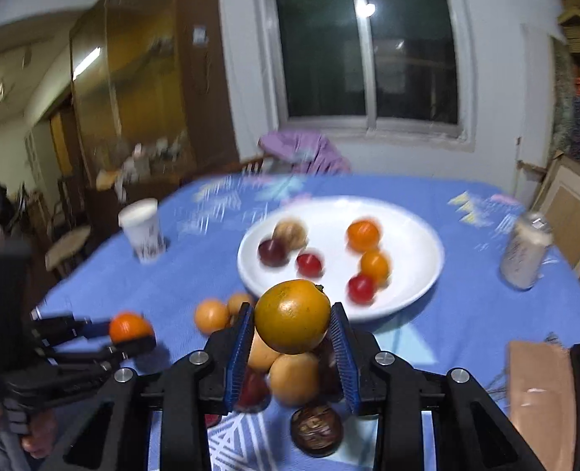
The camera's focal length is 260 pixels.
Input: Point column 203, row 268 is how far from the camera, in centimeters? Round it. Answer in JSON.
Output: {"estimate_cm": 36}
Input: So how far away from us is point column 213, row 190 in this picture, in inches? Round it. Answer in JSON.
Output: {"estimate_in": 25}
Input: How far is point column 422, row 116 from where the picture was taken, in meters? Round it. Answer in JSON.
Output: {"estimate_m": 1.20}
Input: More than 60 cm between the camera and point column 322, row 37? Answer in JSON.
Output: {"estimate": true}
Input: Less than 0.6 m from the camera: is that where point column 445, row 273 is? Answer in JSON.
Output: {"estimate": true}
